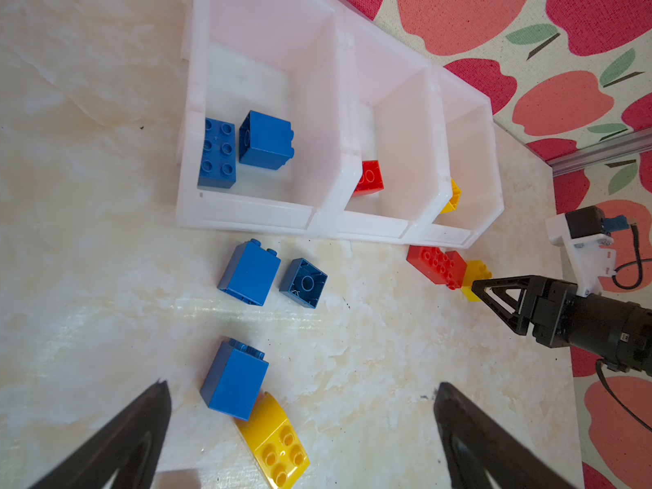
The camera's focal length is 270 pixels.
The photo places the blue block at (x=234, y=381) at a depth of 0.188 m.
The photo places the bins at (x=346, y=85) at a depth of 0.222 m.
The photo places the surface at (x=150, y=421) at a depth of 0.080 m.
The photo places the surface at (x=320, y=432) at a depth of 0.256 m.
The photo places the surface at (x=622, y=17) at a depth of 0.408 m.
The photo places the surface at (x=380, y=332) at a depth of 0.314 m.
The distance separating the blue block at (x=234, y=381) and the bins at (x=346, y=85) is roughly 0.228 m.
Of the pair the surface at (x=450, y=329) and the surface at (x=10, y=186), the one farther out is the surface at (x=450, y=329).
